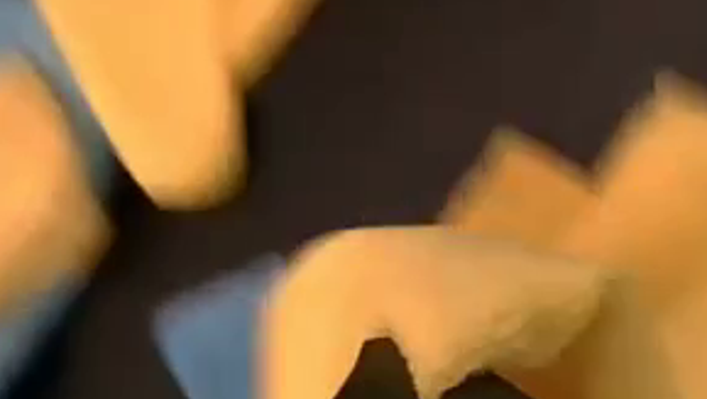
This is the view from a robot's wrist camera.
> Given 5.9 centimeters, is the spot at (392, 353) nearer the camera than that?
No
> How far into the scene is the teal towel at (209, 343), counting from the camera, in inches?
12.2 inches
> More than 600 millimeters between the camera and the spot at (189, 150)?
No
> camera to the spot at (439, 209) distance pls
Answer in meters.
0.281 meters
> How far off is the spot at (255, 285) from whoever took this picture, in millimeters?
308 millimeters
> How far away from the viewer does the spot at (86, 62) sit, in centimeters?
31.1 centimeters
